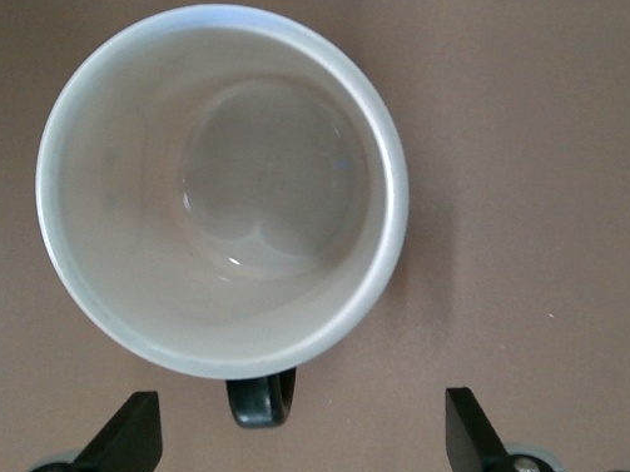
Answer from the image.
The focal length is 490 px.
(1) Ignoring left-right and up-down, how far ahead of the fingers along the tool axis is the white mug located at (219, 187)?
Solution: ~2.1 in
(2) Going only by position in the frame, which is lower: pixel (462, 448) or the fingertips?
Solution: pixel (462, 448)
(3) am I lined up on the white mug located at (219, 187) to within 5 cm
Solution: nope
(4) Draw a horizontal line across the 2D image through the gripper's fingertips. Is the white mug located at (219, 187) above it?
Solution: yep
